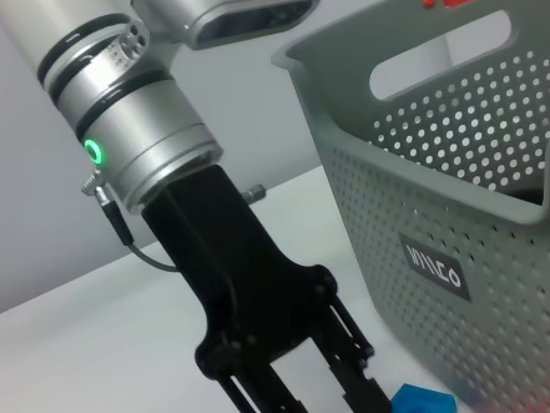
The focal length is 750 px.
At what distance from the camera does point (413, 199) appear in millimeters? Just the number.
349
At what distance from the camera does point (164, 317) appear in millimeters? Just the number.
647
At what distance from the camera does point (474, 14) appear in millimeters? Just the number.
532
